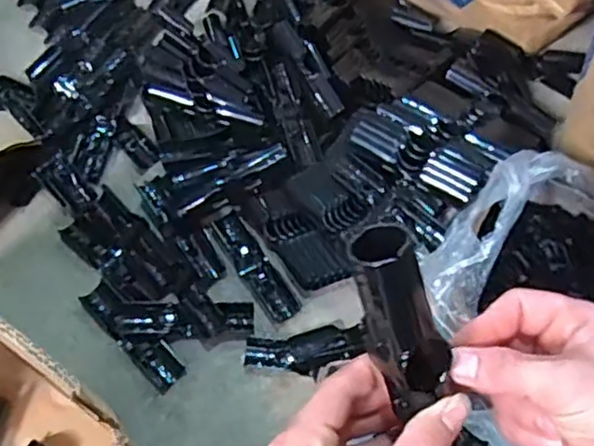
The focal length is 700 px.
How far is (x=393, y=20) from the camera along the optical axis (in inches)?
33.75

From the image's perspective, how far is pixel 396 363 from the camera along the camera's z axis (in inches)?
12.71

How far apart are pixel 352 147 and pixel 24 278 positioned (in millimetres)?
357

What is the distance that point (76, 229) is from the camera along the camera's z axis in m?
0.733

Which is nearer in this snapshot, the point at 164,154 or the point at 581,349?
the point at 581,349

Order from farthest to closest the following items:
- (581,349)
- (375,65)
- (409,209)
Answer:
(375,65)
(409,209)
(581,349)

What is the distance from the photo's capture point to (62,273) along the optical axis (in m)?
0.718

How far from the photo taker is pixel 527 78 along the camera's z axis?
83.1 cm

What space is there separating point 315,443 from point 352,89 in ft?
1.592

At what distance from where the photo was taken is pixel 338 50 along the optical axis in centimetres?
76.7

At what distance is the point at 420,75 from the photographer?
2.475ft

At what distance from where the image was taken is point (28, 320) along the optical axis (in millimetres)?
680

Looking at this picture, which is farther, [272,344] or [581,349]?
[272,344]

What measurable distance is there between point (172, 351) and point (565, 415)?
17.51 inches

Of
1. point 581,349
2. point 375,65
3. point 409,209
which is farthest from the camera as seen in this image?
point 375,65

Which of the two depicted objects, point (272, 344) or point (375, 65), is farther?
point (375, 65)

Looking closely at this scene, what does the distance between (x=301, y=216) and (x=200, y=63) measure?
0.678 ft

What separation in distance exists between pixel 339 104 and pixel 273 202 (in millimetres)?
124

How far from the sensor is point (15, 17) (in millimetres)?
874

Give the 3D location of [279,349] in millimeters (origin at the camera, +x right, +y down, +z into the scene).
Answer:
(-18, 126, 691)

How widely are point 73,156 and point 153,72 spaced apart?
0.423ft

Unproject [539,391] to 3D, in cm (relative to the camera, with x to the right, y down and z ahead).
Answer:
(11.3, 7.8, 32.3)

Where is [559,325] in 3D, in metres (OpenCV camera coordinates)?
(0.133, 0.052, 0.353)
